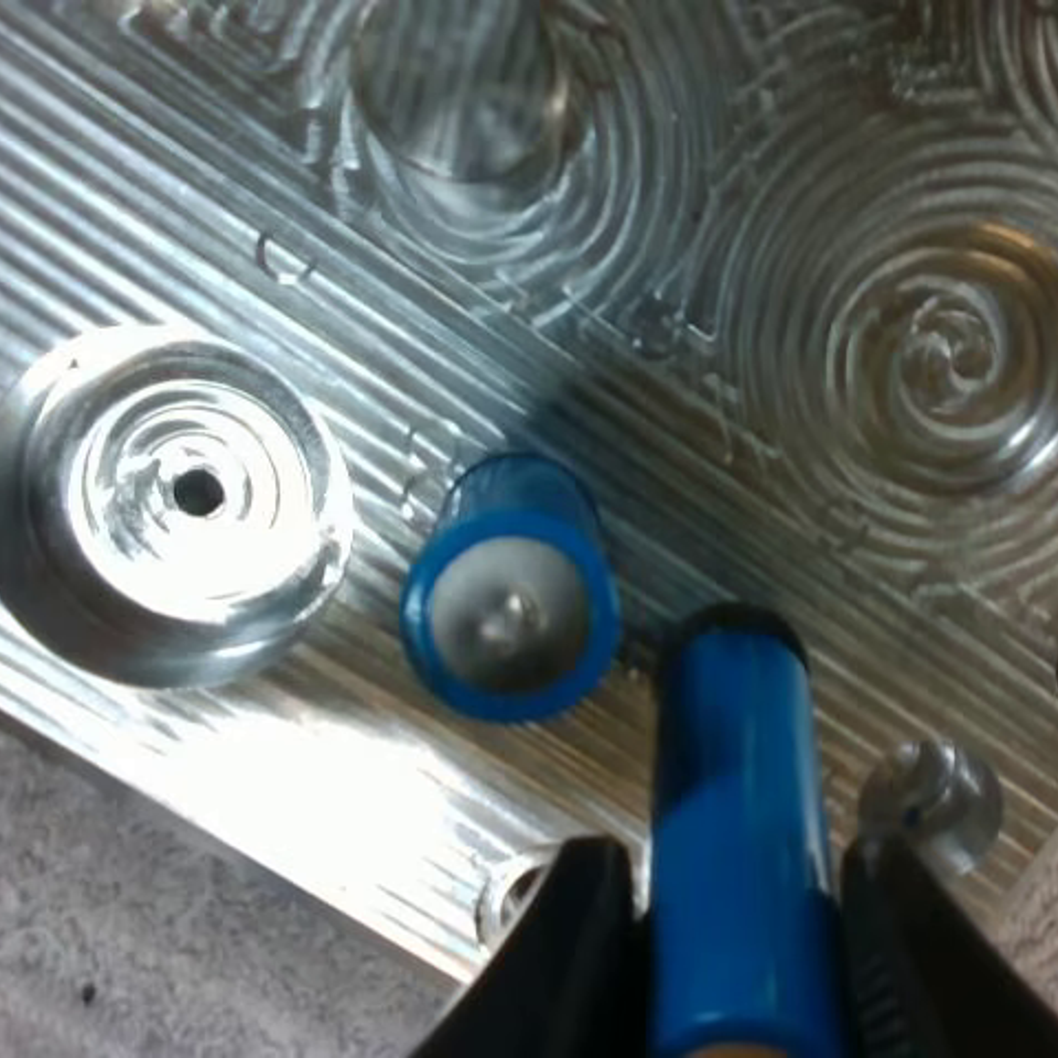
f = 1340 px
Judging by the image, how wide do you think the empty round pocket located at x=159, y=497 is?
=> around 0.040 m
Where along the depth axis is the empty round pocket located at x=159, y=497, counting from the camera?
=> around 0.150 m
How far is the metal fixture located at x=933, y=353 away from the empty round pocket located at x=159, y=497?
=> around 0.089 m
